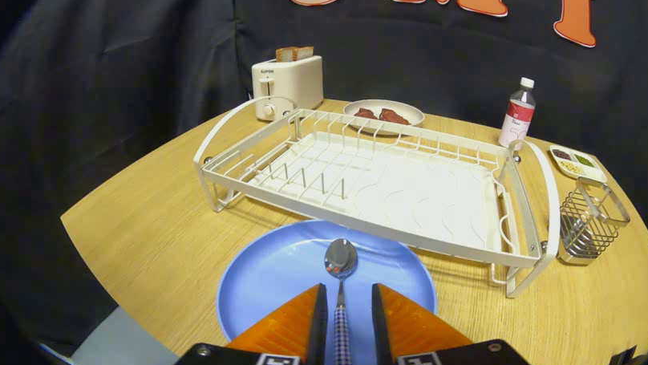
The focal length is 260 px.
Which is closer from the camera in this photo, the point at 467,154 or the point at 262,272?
the point at 262,272

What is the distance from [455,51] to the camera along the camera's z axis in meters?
0.590

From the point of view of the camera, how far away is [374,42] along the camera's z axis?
685mm

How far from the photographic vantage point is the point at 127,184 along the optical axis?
391 mm

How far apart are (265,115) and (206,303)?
1.618ft

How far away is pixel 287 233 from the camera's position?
27.3cm

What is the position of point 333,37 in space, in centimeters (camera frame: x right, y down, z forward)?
(1.9, -54.0, 73.2)

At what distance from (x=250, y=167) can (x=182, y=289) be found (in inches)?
9.88

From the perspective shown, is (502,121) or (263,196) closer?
(263,196)

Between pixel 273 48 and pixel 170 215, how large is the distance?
806mm

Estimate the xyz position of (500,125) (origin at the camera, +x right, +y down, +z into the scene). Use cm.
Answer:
(52.5, -19.9, 64.5)

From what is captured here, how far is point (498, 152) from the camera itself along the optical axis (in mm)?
346

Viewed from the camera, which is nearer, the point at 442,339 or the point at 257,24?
the point at 442,339

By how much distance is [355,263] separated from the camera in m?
0.242

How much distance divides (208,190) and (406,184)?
0.274 meters

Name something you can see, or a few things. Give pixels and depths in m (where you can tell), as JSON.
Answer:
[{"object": "white wire dish rack", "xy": [371, 183]}, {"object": "round blue plate", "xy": [275, 267], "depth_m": 0.249}, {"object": "wooden table", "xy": [163, 235], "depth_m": 0.292}, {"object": "wire basket", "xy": [592, 223]}]

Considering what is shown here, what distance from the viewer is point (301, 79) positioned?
55.8cm

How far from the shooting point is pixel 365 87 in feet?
2.586
